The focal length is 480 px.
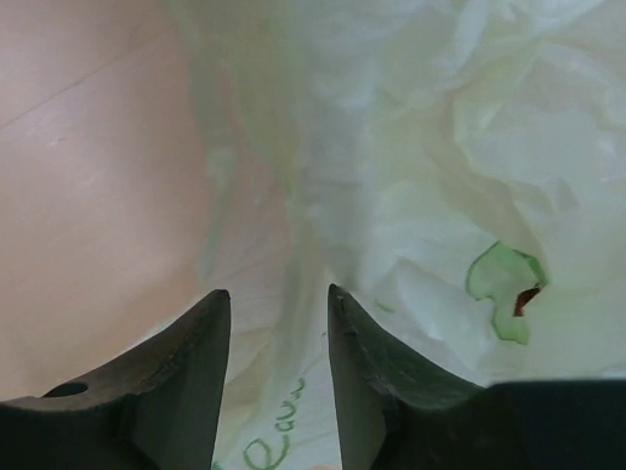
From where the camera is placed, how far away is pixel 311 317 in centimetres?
23.6

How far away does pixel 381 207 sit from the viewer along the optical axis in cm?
23.3

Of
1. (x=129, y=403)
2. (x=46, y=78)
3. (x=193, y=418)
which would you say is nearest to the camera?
(x=129, y=403)

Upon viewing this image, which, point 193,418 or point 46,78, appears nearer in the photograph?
point 193,418

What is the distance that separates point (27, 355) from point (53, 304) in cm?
3.0

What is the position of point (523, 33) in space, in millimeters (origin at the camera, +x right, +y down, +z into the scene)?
(98, -94, 226)

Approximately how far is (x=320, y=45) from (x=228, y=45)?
0.139 feet

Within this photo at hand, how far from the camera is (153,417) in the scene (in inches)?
2.89

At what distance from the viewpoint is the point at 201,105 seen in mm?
222

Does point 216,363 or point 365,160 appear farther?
point 365,160

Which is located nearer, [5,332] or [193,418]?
[193,418]

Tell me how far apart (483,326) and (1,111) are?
0.251 meters

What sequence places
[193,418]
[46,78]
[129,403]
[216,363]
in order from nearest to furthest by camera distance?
[129,403]
[193,418]
[216,363]
[46,78]

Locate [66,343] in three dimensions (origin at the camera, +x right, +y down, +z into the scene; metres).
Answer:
(-0.122, 0.054, 0.232)

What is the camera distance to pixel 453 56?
225mm

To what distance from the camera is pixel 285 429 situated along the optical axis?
0.783 feet

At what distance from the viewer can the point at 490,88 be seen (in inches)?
9.07

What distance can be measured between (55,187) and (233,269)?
92 millimetres

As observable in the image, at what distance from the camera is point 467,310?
0.242 m

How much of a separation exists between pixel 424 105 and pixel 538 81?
57 mm

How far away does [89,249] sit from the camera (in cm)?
22.6

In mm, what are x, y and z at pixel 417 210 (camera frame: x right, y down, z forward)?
(51, -12, 237)

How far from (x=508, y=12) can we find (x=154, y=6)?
162 mm
